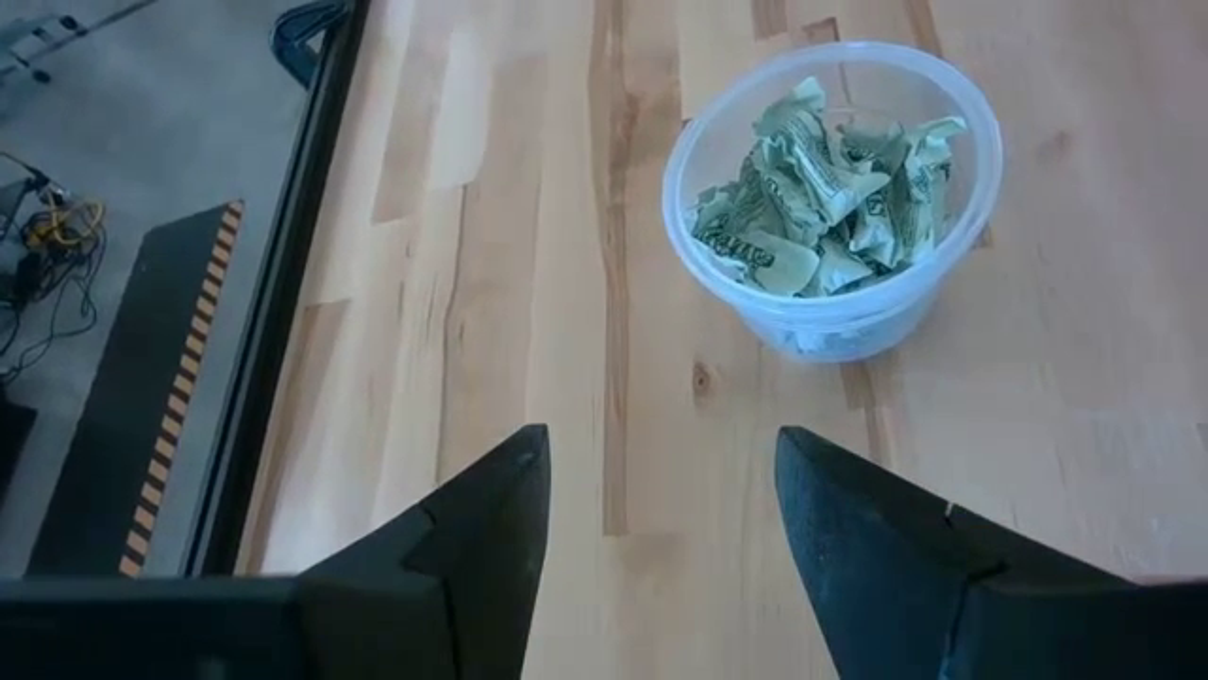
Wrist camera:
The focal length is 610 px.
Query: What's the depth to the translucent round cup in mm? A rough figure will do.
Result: 210 millimeters.
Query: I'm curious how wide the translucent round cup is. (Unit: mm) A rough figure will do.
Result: 105 millimeters.
